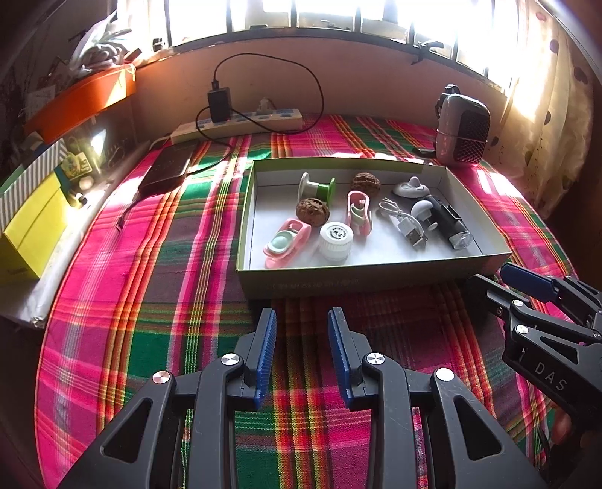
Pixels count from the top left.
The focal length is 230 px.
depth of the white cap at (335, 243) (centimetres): 17
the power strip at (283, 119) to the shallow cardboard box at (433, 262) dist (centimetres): 36
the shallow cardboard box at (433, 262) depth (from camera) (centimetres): 14
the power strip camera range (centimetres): 37
